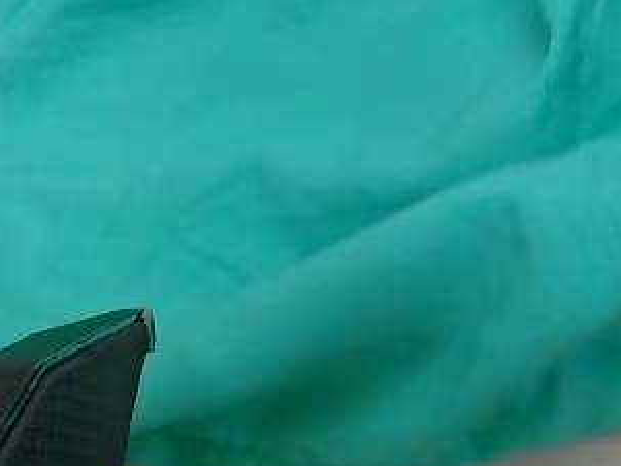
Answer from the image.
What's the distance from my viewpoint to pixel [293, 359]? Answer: about 5.6 in
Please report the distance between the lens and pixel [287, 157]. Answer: about 7.5 in
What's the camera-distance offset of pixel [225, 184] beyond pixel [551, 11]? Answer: about 1.6 in
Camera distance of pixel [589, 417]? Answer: about 5.3 in
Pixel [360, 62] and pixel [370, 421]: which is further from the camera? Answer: pixel [360, 62]
